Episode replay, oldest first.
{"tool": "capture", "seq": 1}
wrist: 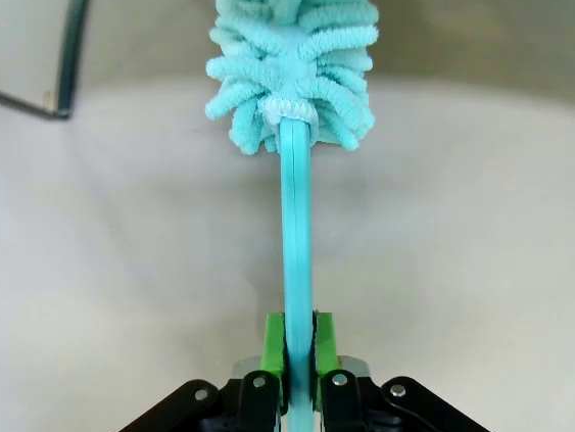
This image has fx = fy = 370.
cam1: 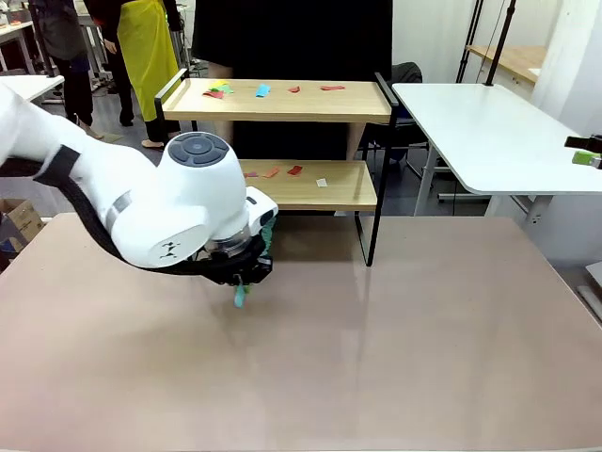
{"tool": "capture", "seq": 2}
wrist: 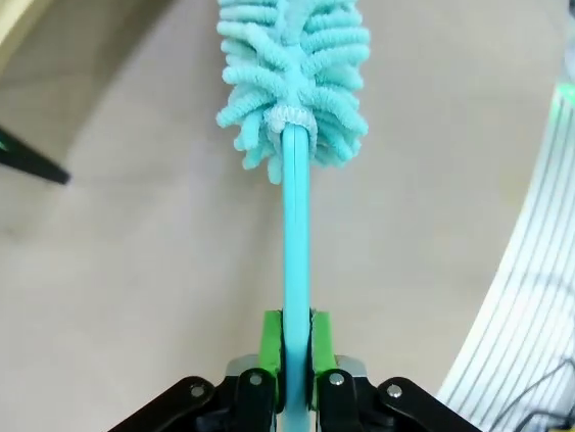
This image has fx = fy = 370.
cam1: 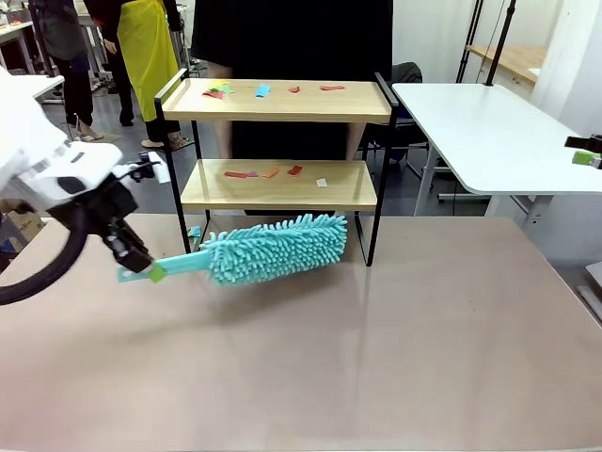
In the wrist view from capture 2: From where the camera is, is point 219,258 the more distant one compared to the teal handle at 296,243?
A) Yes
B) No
A) Yes
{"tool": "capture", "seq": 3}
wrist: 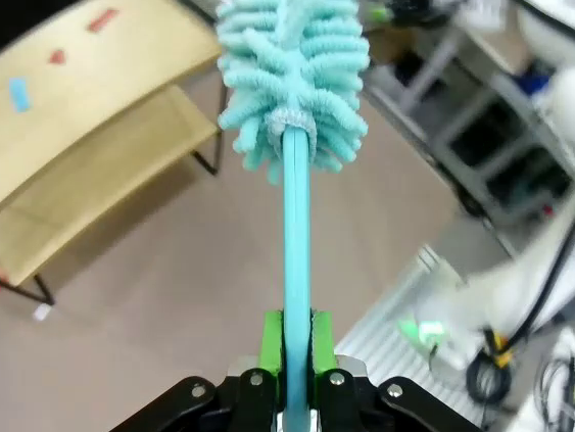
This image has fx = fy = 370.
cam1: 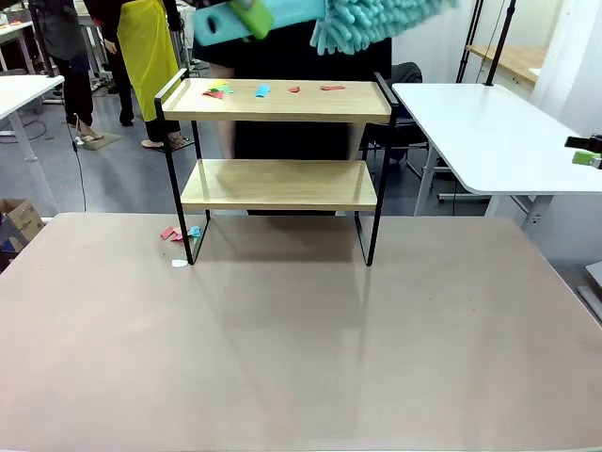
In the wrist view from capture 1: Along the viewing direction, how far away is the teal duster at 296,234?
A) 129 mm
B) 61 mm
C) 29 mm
A) 129 mm
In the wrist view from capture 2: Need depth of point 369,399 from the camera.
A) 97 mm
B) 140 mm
A) 97 mm
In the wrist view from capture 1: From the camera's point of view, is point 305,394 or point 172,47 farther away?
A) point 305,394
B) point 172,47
B) point 172,47
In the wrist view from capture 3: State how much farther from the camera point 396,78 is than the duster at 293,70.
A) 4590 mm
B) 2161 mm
B) 2161 mm
